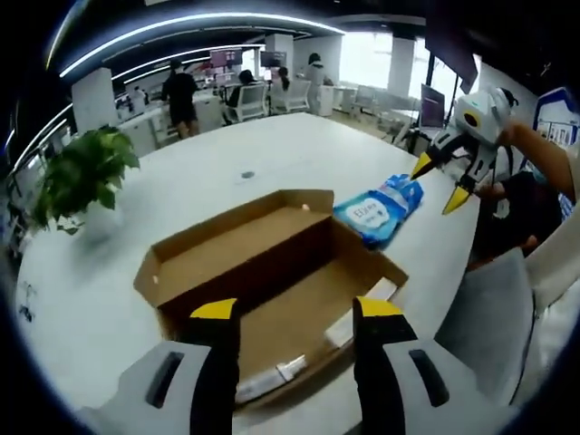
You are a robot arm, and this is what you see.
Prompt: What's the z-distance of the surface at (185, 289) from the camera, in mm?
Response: Approx. 191 mm.

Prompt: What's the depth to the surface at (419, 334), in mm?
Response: Approx. 221 mm.

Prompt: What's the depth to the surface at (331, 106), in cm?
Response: Approx. 388.9 cm.

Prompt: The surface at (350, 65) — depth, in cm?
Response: Approx. 392.0 cm.

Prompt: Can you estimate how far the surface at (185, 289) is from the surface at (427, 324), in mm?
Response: Approx. 373 mm.

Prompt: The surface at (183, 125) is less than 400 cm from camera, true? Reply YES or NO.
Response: YES.

